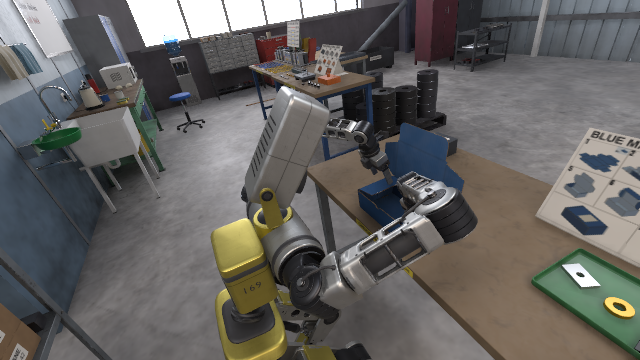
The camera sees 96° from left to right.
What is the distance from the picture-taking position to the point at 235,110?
542.3cm

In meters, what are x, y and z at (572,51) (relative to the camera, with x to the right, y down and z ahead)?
(4.529, -2.305, 5.155)

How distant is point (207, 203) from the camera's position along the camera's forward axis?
2791 millimetres

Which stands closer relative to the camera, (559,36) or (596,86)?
(596,86)

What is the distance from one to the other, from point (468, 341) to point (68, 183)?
3243mm

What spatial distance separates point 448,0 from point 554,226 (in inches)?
245.71

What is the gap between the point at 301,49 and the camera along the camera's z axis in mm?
3814

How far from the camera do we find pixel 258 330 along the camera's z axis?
31.32 inches

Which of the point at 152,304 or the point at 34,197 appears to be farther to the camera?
the point at 34,197

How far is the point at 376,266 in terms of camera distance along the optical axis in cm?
54.0

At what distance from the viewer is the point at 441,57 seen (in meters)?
6.137

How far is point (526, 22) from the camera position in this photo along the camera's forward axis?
5639 millimetres

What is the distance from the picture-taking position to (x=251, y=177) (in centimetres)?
66.2

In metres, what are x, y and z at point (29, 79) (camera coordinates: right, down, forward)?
(-2.570, -0.889, 2.543)

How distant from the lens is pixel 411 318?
153.3 cm

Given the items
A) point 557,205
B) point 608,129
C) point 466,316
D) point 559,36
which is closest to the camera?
point 466,316

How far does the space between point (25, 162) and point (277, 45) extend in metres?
5.079

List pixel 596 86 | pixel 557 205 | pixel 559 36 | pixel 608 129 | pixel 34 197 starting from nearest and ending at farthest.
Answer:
1. pixel 557 205
2. pixel 34 197
3. pixel 608 129
4. pixel 596 86
5. pixel 559 36

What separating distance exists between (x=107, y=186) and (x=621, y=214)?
13.862 feet

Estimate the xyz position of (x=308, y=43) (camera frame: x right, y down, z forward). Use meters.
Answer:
(-0.157, -1.865, 3.928)

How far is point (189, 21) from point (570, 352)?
7.169 m

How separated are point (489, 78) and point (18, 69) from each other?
19.346 feet

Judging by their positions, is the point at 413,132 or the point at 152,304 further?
the point at 152,304
